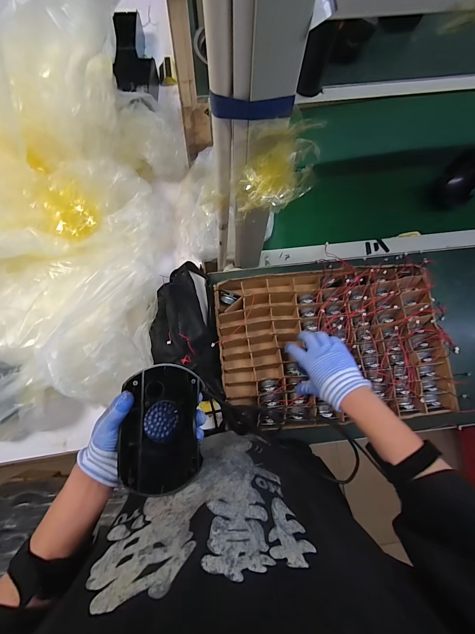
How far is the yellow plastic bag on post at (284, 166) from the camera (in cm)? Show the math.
Opposite edges: (277, 122), (277, 212)
Physical size ≈ 10.3 cm
Size in pixels = 212 − 122 = 90 px
Focal length ≈ 290 px
Depth = focal length × physical size / size in pixels = 290 × 10.3 / 90 = 33.2 cm
